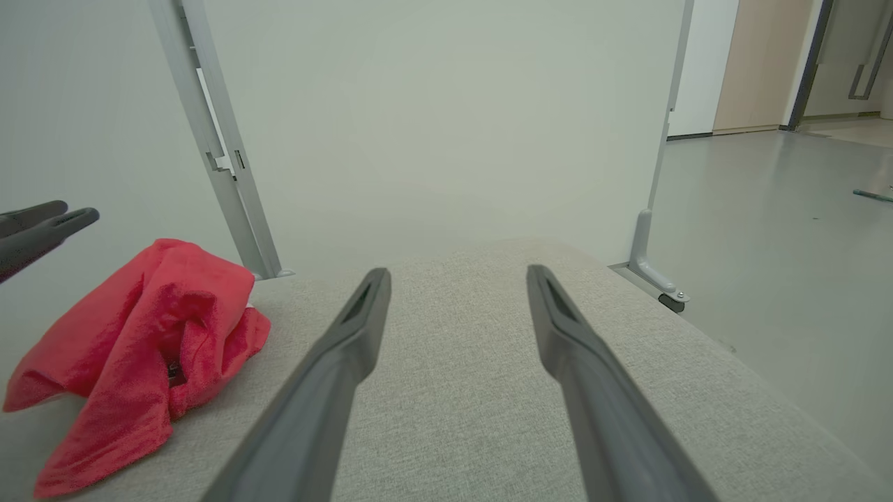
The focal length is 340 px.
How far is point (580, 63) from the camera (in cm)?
72.9
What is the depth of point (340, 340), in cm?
8.2
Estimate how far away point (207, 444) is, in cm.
23.9
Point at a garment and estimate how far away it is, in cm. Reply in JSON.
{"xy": [139, 335], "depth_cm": 23.1}
